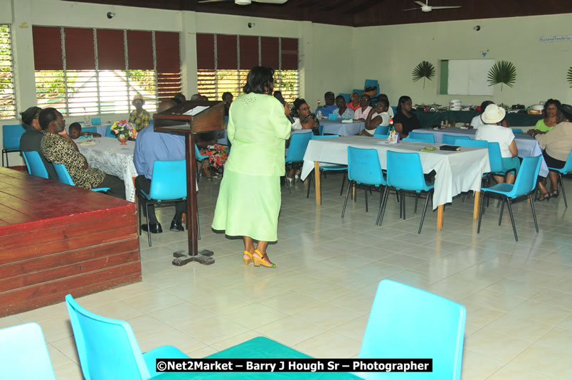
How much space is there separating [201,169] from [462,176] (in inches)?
177

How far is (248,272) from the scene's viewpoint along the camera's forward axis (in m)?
4.75

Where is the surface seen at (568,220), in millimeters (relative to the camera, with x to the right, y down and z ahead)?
(3179, 349, 6402)

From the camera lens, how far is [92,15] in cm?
1034

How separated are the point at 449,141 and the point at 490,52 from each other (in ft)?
20.0

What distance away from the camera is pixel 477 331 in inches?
142

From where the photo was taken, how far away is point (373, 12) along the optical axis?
48.2 ft

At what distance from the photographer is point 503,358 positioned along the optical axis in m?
3.25

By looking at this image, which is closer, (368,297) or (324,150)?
(368,297)

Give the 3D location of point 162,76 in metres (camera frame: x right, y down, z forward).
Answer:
(-2.52, -2.32, 11.62)

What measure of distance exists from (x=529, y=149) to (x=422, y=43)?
7.07 m

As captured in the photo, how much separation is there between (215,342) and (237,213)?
1376mm

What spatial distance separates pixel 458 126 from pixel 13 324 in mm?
8585

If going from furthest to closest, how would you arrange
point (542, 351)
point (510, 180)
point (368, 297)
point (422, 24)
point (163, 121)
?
point (422, 24) > point (510, 180) > point (163, 121) > point (368, 297) > point (542, 351)

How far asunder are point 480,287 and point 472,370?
1.36 meters

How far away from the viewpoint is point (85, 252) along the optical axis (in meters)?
4.05

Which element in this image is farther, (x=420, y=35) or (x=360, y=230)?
(x=420, y=35)

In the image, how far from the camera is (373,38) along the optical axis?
14820 mm

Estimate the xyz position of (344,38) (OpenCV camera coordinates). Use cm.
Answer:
(155, -399, 1499)

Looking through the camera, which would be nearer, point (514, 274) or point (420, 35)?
point (514, 274)

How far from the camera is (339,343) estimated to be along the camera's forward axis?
135 inches

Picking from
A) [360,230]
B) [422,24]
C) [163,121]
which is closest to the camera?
[163,121]

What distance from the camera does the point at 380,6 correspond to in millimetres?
14484
